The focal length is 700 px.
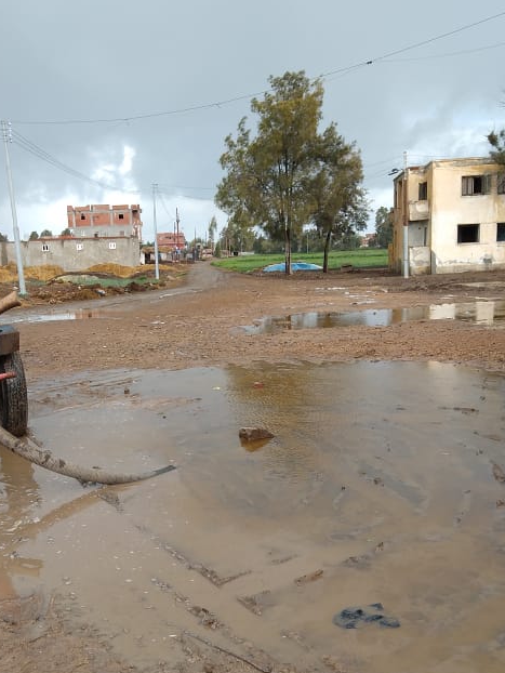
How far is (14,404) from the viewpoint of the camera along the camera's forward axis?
7195 millimetres

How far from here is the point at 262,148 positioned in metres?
46.9

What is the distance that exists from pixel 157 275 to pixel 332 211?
13314 mm

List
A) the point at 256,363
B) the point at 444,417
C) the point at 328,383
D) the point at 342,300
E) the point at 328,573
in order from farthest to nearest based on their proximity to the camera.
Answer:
the point at 342,300
the point at 256,363
the point at 328,383
the point at 444,417
the point at 328,573

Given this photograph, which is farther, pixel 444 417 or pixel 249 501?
pixel 444 417

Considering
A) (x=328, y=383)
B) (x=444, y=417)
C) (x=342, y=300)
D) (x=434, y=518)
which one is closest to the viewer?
(x=434, y=518)

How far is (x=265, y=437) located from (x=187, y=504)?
1.80 metres

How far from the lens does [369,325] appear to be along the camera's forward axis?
54.5ft

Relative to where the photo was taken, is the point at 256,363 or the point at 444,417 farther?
the point at 256,363

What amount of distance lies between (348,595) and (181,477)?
2.39m

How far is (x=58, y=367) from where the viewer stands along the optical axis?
1201cm

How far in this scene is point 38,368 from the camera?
11960 millimetres

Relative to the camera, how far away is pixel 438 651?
3.14 m

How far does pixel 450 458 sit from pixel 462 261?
126ft

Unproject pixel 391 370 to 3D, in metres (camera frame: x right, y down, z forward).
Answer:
(2.03, 0.52, 10.35)

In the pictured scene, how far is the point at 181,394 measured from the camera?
30.4 feet

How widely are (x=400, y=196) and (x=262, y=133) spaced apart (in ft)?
32.3

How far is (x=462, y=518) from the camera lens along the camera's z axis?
474cm

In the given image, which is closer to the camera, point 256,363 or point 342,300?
point 256,363

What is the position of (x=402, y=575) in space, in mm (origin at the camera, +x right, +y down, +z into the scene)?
(865, 1372, 3939)

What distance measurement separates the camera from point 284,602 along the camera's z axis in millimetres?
3646

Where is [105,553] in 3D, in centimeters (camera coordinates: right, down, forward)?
(-95, 140, 431)

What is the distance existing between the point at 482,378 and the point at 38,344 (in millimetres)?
9782
